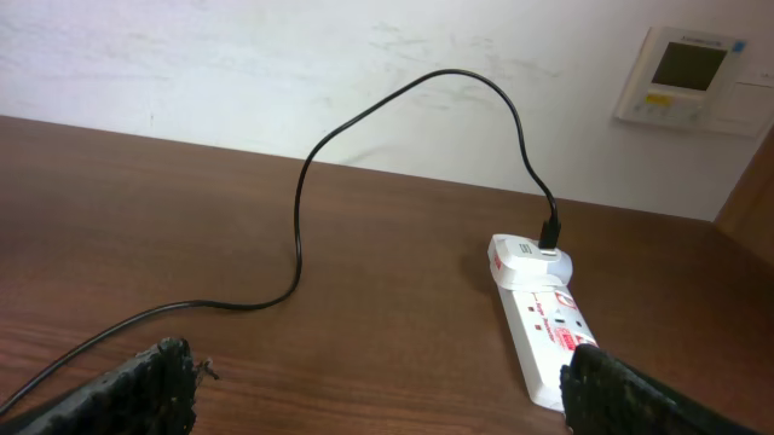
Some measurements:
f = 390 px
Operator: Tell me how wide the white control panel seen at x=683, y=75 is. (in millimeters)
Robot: Something like 137 millimeters.
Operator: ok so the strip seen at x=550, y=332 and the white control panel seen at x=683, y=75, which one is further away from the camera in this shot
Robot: That's the white control panel.
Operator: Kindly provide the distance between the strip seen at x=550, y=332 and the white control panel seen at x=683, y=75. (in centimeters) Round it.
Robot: Around 45 centimeters, point to point.
